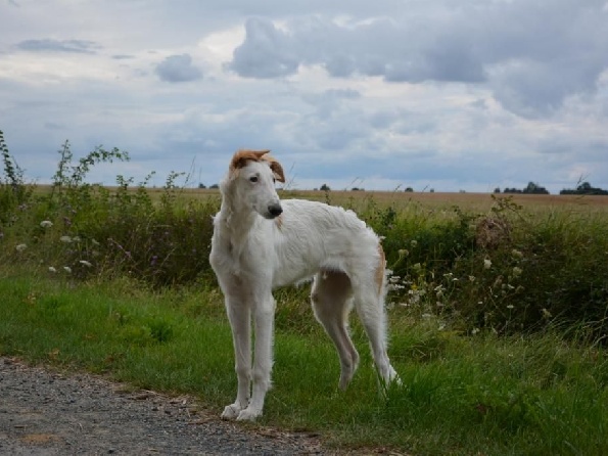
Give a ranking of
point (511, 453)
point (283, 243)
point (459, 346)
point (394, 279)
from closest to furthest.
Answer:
point (511, 453) → point (283, 243) → point (459, 346) → point (394, 279)

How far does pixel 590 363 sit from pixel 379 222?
5179 millimetres

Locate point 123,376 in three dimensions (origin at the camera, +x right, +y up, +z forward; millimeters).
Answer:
(-1658, -1363, 8059)

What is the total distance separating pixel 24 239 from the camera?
15.1 m

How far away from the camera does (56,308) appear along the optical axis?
10309 millimetres

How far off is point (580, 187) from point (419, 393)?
1001 centimetres

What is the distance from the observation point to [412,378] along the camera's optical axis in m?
7.27

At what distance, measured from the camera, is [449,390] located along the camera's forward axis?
7.00 m

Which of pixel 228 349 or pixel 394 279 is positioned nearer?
pixel 228 349

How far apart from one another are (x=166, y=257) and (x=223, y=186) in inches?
279

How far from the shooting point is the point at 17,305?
10662 millimetres

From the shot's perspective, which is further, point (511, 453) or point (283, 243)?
point (283, 243)

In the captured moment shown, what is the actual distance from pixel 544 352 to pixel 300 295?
3.68 m

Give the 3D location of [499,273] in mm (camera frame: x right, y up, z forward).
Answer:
(2796, -652, 12660)

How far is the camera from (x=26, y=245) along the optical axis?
14.6 m

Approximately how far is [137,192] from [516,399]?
34.4 ft

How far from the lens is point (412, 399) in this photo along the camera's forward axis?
6.96 meters

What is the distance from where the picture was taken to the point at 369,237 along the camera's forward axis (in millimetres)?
8070

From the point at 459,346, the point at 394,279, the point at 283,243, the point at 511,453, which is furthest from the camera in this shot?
the point at 394,279

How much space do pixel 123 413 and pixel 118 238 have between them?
7.94 metres

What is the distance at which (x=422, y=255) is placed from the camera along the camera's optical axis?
13.9 metres

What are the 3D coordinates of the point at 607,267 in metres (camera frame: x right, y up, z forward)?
(4.21, -0.55, 12.28)

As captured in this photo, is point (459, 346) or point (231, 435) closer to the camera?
point (231, 435)
